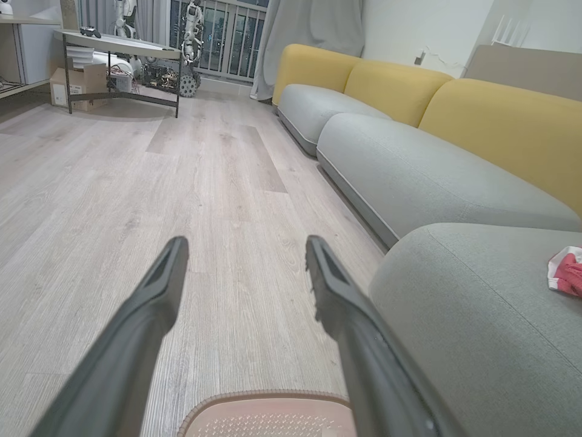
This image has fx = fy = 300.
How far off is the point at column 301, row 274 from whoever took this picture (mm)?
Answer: Around 952 mm
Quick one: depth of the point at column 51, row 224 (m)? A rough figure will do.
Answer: Around 0.84 m
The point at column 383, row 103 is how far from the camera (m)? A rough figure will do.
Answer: Around 2.22 m
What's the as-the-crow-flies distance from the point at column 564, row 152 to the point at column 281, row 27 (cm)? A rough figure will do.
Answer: Around 290 cm
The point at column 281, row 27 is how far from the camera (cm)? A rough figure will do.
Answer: Around 313 cm
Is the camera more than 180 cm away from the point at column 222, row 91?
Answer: Yes
